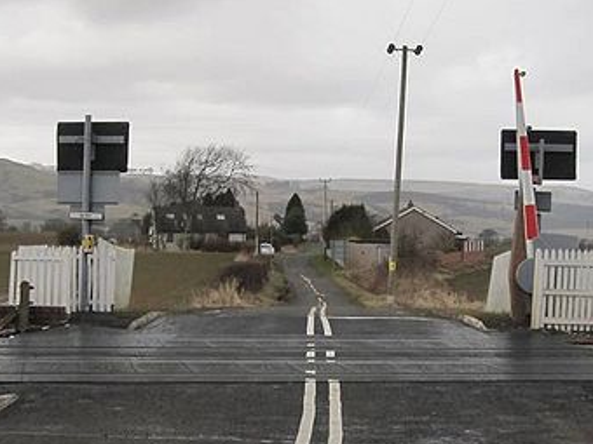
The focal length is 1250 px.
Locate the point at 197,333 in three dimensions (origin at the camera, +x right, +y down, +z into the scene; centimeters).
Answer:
(-179, 203, 2266)

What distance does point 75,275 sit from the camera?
1052 inches

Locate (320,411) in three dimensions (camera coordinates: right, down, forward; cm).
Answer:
(23, 185, 1209)

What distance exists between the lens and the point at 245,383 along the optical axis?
14.2 metres

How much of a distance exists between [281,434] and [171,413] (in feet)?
5.12

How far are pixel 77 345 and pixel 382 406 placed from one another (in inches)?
323

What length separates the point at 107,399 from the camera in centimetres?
1279

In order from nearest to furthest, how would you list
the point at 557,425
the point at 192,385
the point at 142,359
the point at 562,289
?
the point at 557,425 < the point at 192,385 < the point at 142,359 < the point at 562,289

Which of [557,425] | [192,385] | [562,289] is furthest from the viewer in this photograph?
[562,289]

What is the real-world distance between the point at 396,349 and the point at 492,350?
1483 mm

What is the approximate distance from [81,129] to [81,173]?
89 centimetres

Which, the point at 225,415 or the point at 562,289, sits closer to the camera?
the point at 225,415

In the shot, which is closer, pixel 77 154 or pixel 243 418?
pixel 243 418

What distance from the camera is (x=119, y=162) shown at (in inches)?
1005

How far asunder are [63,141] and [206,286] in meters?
24.2

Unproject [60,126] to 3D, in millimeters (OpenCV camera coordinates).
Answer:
(-4869, -1970, 25857)

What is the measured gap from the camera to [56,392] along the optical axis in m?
13.3

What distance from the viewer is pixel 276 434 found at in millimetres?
10741

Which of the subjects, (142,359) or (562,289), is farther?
(562,289)

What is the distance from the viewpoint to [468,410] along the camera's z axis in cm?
1235

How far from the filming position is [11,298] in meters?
26.3

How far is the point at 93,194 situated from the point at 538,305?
9235 mm

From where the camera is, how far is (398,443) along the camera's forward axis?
34.1ft
